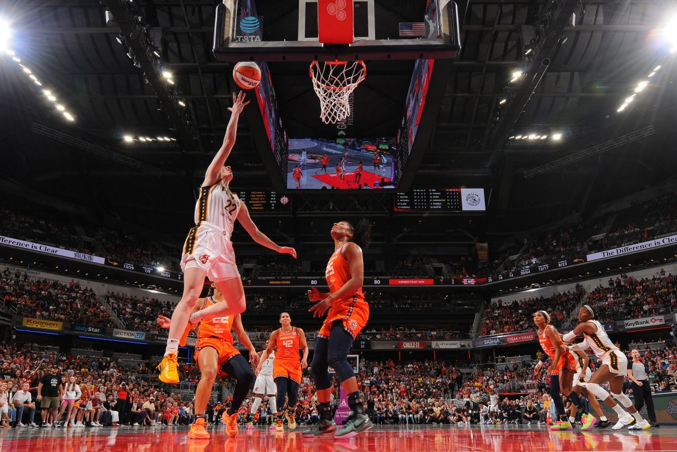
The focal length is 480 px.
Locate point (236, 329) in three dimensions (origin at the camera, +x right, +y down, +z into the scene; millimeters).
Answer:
(-1249, 1264, 5867)

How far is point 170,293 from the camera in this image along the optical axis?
36000 millimetres

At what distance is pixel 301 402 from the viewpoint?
66.8ft

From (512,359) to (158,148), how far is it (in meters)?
25.3

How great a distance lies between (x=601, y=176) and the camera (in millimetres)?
31000

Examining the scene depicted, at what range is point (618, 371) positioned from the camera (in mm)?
7316

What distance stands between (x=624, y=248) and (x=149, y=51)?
1044 inches

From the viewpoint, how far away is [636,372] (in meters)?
10.1

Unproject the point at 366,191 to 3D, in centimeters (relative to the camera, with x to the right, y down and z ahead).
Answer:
(136, -168, 2345)

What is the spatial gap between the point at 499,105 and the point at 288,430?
712 inches

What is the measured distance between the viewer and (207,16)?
1759cm

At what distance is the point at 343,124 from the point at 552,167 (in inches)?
558

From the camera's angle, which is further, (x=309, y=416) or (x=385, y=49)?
(x=309, y=416)

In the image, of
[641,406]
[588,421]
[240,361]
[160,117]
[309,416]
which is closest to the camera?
[240,361]

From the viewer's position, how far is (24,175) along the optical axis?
29.6 meters

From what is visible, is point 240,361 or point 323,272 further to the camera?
point 323,272

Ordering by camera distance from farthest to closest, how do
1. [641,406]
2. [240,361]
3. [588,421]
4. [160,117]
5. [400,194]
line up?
[400,194], [160,117], [641,406], [588,421], [240,361]

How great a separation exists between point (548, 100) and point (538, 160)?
28.4 ft

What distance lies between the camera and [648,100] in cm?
2458

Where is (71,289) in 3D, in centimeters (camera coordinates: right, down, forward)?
(-1643, 393, 2955)

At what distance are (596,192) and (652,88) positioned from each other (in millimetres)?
9737

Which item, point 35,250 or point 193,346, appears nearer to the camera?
point 35,250

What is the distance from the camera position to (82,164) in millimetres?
30141
